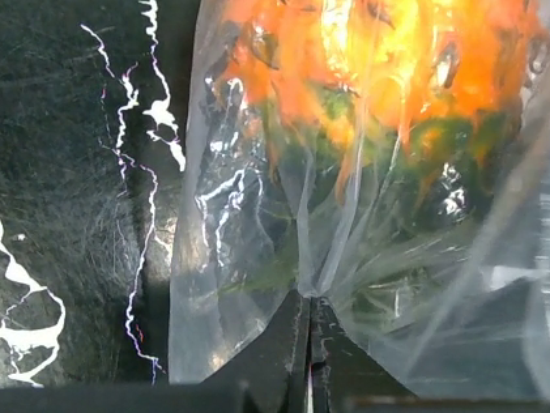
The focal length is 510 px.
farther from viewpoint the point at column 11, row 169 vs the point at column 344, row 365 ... point at column 11, row 169
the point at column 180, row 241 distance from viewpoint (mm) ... 190
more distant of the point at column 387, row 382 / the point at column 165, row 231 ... point at column 165, row 231
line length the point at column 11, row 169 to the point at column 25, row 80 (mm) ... 30
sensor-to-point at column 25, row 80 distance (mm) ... 178
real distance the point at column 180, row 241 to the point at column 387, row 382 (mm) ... 119
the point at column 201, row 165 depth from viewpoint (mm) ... 187
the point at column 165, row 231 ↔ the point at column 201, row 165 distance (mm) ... 28
